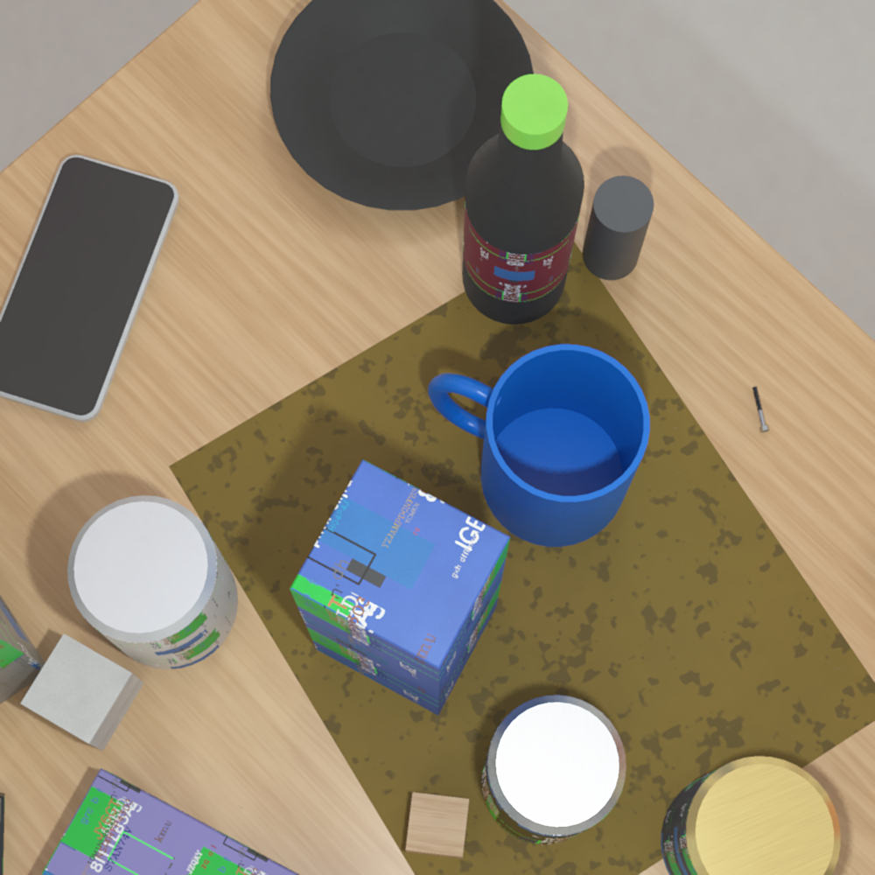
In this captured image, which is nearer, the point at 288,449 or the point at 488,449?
the point at 488,449

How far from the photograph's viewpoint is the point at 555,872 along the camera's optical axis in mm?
976

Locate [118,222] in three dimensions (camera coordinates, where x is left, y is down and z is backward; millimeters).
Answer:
(184, -124, -1060)

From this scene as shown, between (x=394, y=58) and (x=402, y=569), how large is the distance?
15.50 inches

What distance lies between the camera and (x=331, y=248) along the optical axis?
1.065 meters

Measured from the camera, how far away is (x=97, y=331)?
104.3 cm

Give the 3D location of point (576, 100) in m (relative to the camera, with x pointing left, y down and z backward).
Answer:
(-0.082, -0.200, -1.089)

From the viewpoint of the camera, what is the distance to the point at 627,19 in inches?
75.99

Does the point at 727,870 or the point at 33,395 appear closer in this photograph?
the point at 727,870

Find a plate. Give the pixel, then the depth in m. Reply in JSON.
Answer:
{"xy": [394, 94], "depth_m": 1.085}

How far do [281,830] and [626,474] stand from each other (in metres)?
0.270

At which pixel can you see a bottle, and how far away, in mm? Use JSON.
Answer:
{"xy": [522, 206], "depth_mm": 900}

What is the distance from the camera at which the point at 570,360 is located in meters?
0.946

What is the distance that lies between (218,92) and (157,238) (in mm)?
101

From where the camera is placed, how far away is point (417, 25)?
109.4cm

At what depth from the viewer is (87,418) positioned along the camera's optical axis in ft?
3.385

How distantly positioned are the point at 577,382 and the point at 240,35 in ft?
1.015

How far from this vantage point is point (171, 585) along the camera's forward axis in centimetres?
90.3
